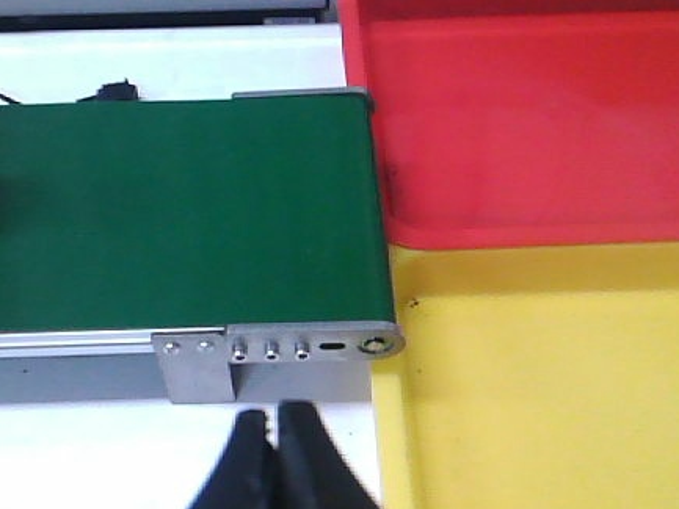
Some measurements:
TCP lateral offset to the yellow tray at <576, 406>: 147 mm to the right
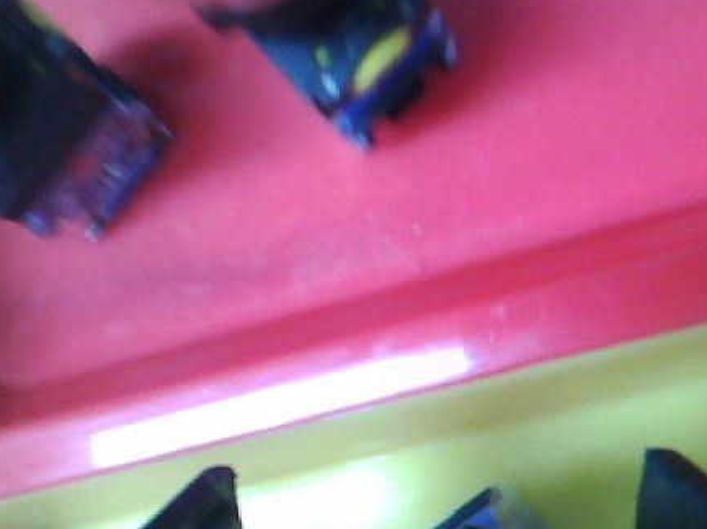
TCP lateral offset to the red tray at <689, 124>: 51 mm to the right
